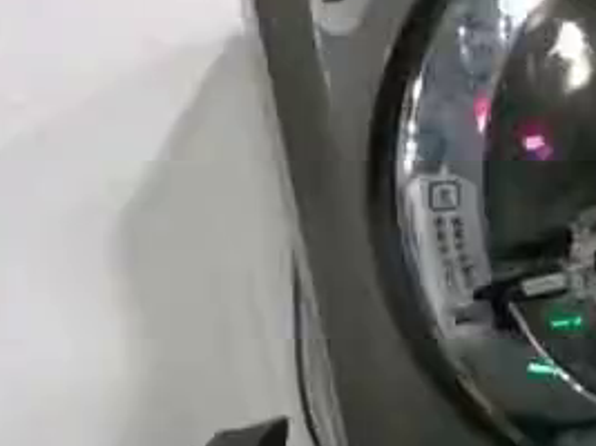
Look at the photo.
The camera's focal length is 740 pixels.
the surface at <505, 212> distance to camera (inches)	24
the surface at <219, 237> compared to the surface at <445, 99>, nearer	surface at <445, 99>
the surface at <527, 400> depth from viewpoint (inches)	23
